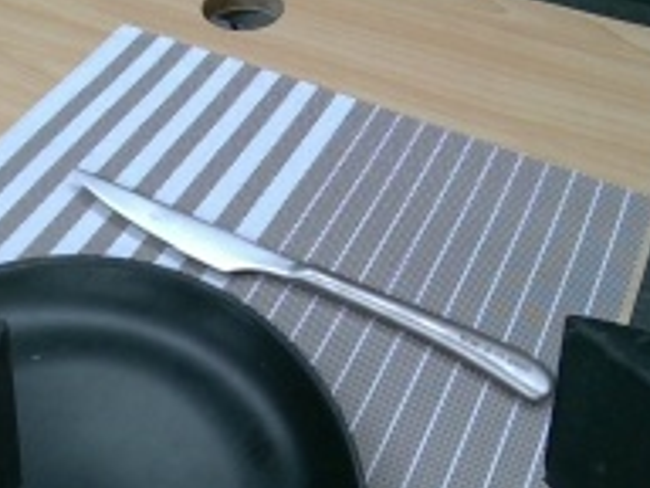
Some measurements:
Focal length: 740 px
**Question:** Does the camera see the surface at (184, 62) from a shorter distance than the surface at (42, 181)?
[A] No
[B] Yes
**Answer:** A

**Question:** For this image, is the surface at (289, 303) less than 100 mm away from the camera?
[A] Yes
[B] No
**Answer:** B

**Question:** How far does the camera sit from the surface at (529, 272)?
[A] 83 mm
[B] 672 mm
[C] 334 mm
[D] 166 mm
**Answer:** C

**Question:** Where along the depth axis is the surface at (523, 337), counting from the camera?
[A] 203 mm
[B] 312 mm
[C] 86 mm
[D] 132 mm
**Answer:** B

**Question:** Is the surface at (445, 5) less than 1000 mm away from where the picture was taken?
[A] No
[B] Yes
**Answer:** B

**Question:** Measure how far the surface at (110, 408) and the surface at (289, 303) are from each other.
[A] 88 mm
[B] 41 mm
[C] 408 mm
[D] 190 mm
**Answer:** A

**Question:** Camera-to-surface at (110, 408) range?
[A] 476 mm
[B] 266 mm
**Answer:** B

